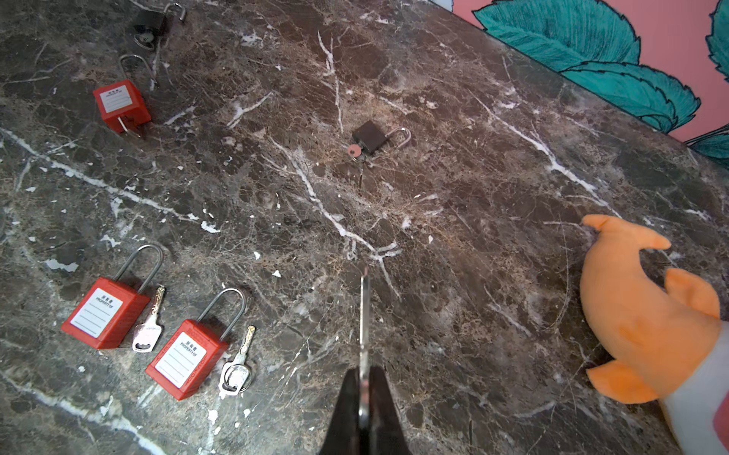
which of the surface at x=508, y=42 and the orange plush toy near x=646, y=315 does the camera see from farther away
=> the surface at x=508, y=42
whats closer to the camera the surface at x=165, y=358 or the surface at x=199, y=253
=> the surface at x=165, y=358
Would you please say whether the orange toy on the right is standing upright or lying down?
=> It is lying down.
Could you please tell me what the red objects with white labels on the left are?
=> They are padlocks.
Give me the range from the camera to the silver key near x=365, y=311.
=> 21.8cm
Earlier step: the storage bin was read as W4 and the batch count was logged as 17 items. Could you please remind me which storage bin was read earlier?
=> The storage bin was read as W4.
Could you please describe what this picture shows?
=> Several red and black padlocks, some with silver keys beside them, are spread over a dark marble-patterned surface, with an orange plush toy at the right and a pink, leaf-patterned area in the top right corner.
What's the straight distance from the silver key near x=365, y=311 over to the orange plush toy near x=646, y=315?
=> 23.5cm
